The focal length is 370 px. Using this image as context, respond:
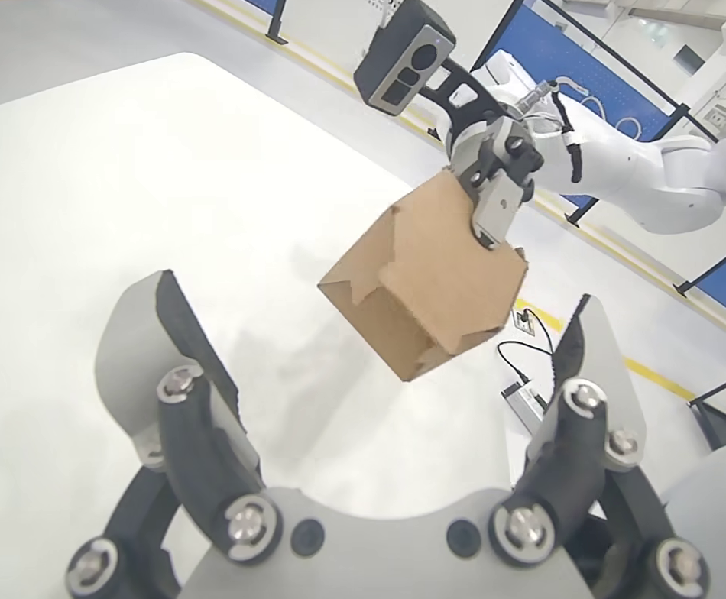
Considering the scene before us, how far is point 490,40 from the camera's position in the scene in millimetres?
2339

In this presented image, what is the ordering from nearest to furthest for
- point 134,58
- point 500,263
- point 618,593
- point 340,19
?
point 618,593, point 500,263, point 134,58, point 340,19

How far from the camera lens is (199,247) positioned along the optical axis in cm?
35.2

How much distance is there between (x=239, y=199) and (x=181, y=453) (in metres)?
0.39

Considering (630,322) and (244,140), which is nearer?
(244,140)

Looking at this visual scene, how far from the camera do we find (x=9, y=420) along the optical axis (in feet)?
0.69

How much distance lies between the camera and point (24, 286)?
0.26m

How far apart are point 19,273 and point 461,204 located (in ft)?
1.00

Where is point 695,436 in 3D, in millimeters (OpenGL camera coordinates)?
(1795, -750, -1797)

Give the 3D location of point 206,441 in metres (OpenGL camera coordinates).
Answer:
(-0.030, -0.027, -0.073)

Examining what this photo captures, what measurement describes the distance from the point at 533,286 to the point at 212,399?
7.108 ft

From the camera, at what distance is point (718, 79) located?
141.27 inches

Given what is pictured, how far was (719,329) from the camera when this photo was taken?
3.05 meters

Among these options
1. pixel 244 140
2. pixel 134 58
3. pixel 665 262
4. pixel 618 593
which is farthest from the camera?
pixel 665 262

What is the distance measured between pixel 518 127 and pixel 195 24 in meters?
2.80

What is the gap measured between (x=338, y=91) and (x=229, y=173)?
257.9 centimetres

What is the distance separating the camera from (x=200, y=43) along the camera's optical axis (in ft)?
6.79

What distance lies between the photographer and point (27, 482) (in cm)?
19.8

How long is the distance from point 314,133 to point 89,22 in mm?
1932

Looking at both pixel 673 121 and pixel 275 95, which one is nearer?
pixel 275 95

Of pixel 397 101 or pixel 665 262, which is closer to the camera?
pixel 397 101

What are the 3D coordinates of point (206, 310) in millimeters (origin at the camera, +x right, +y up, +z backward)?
(-131, -9, -317)

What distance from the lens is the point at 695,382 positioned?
2176mm
